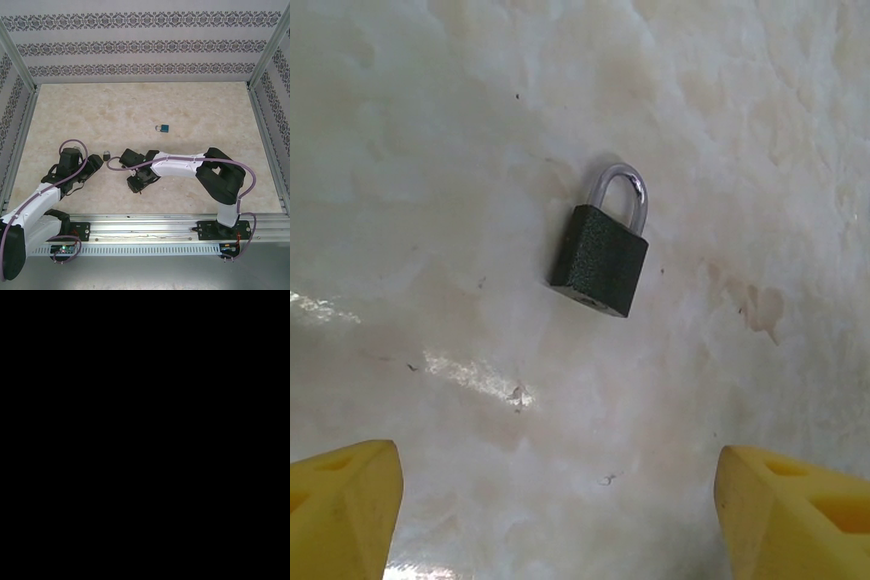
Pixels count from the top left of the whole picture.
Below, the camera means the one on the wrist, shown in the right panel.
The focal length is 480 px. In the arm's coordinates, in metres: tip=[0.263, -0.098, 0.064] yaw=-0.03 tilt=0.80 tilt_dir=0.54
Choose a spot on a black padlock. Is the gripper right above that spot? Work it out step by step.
Black padlock: at (600, 256)
Where the gripper would land: (436, 407)
Offset right in the image ≈ 0.052 m
Offset up in the image ≈ 0.044 m
Image right, in the arm's axes = (cos(yaw), sin(yaw)) = (cos(-0.03), sin(-0.03)) = (1.000, -0.030)
Image up, in the arm's axes = (-sin(yaw), cos(yaw)) = (0.030, 1.000)
Move = offset right · image right + offset up · image up = 0.052 · (1.000, -0.030) + 0.044 · (0.030, 1.000) = (0.053, 0.042) m
New position = tip + move = (0.263, -0.098) + (0.053, 0.042) = (0.316, -0.056) m
Length of the move = √(0.053² + 0.042²) = 0.068 m
Lined up (within 0.02 m)? 0.068 ≥ 0.02, so no
